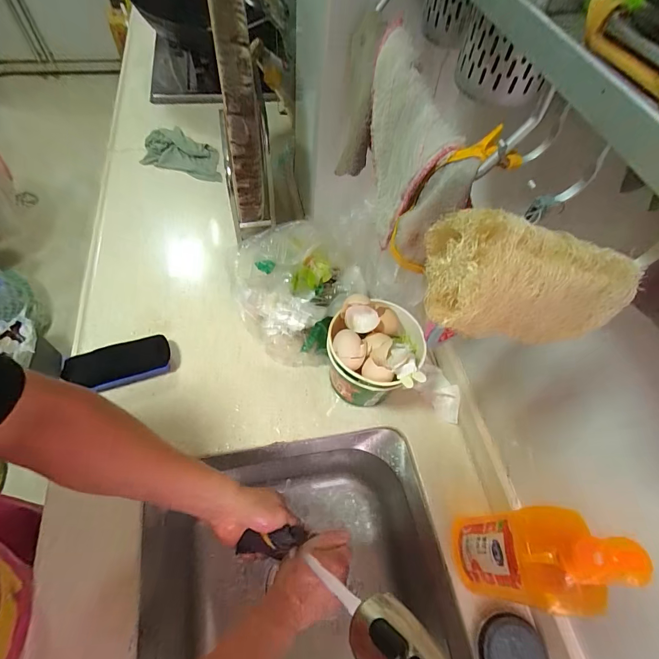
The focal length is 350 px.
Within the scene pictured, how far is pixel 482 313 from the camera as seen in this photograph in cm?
14.9

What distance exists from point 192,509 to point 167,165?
748 mm

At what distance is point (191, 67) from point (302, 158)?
54.5 cm

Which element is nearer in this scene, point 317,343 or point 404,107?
point 404,107

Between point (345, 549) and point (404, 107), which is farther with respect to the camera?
point (345, 549)

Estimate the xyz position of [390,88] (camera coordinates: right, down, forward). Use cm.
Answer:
(5.3, -21.0, 31.7)

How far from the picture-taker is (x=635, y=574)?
10.37 inches

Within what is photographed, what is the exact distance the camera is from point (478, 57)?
274 millimetres

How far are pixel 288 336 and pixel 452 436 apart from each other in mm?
302

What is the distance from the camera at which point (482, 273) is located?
0.140 m

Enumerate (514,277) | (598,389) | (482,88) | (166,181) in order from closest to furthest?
(514,277)
(482,88)
(598,389)
(166,181)

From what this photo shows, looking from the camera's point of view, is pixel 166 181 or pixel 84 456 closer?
pixel 84 456

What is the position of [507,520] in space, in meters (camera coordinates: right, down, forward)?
(0.188, 0.204, 0.374)

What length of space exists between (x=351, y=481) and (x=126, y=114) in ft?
3.303

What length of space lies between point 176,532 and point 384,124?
640 millimetres

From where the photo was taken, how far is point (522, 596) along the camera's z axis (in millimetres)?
353

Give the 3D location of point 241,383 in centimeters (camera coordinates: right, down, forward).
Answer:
(-14.6, 9.0, 57.4)

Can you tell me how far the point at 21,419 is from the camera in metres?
0.308

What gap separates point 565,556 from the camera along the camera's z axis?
0.313 metres

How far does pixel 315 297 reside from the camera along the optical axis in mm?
550

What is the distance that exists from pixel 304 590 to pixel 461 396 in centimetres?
33.9

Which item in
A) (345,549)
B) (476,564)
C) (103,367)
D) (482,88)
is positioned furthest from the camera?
(103,367)

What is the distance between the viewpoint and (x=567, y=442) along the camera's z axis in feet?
1.235
